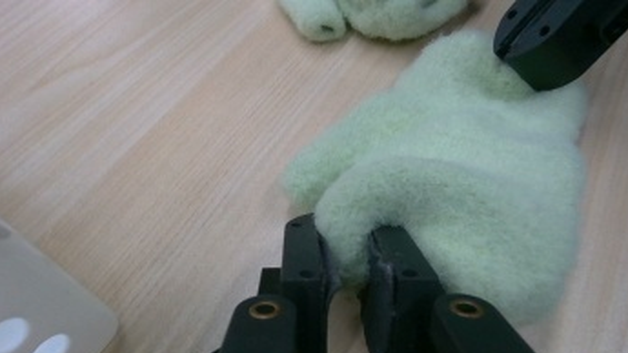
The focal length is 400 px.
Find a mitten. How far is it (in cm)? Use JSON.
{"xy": [459, 173], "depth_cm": 8.6}
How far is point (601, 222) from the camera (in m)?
0.124
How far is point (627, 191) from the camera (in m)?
0.129
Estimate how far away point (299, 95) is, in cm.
16.4
